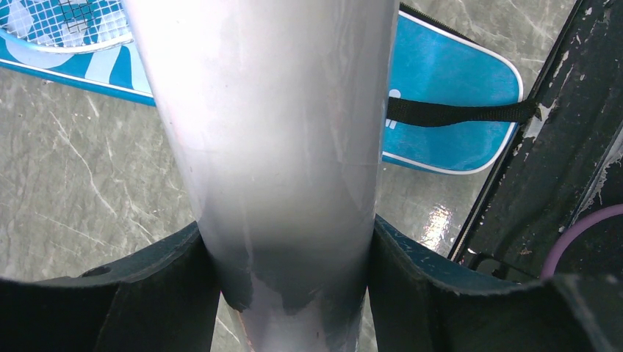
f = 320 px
- the spot at pixel (549, 15) camera depth: 257 millimetres
- camera range to the spot at pixel (78, 103): 325 millimetres
- the spot at pixel (153, 160) depth: 314 millimetres
